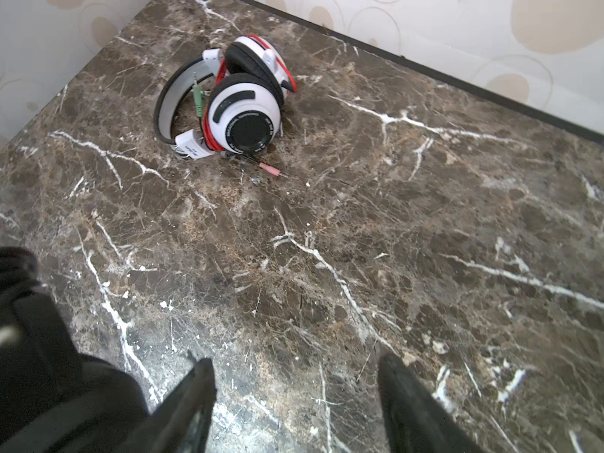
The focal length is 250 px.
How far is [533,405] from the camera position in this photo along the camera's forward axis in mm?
254

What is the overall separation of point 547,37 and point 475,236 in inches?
9.49

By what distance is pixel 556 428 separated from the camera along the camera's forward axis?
0.247 m

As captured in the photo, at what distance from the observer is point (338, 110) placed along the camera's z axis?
394 mm

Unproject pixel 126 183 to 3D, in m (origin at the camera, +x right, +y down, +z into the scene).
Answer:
(-0.291, -0.067, 0.415)

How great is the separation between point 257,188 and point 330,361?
236 mm

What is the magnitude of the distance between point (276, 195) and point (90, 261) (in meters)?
0.300

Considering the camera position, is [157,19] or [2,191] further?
[157,19]

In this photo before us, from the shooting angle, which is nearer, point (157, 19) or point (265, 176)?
point (265, 176)

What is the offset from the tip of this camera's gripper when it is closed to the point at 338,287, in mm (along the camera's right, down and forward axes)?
(47, 21, 220)

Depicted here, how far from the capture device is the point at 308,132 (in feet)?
1.279

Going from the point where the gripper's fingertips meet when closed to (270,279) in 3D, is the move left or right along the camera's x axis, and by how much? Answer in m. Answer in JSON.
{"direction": "left", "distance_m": 0.038}

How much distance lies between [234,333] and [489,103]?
17.81 inches

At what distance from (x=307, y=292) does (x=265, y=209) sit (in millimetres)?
124

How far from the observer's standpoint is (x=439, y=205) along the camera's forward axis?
1.072 ft

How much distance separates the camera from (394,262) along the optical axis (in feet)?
1.029

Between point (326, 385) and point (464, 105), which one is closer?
point (326, 385)

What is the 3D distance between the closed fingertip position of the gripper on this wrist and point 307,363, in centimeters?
22.3

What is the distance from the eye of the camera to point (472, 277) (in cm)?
29.6

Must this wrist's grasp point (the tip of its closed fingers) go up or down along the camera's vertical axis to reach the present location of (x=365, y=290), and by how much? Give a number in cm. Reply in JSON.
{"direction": "down", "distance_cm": 2.3}

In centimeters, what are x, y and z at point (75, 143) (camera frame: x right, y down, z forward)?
(-42.2, -14.4, 46.3)

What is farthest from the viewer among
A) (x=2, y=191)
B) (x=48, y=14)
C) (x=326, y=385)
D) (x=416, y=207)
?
(x=48, y=14)

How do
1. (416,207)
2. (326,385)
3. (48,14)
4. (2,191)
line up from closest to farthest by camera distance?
(326,385)
(416,207)
(2,191)
(48,14)

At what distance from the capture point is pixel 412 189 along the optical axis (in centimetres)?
33.8

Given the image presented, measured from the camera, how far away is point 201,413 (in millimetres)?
82

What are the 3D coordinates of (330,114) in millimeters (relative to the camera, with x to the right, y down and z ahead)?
(44, -162, 394)

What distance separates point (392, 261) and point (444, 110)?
0.223 m
